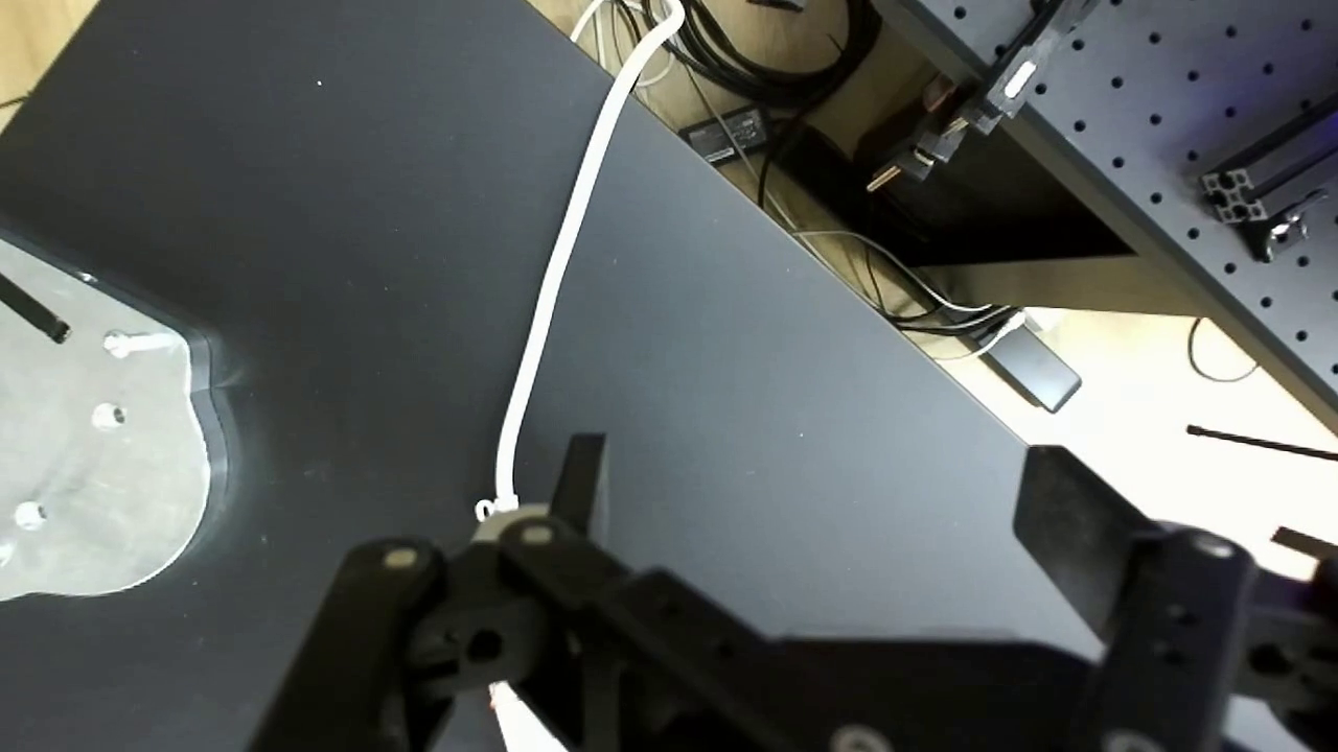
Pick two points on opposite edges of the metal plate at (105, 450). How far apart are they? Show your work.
Actual span ≈ 16.3 cm
Edges: (105, 294), (105, 593)
Span in pixels = 593 - 294 = 299 px
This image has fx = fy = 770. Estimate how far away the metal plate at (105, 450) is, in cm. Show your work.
Distance from the camera = focal length * actual span / span in pixels = 770 * 16.3 / 299 = 42.0 cm
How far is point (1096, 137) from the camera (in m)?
0.494
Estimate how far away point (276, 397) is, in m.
0.431
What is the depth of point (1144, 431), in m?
1.254
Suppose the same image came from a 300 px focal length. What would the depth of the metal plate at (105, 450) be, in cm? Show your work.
Distance from the camera = focal length * actual span / span in pixels = 300 * 16.3 / 299 = 16.4 cm
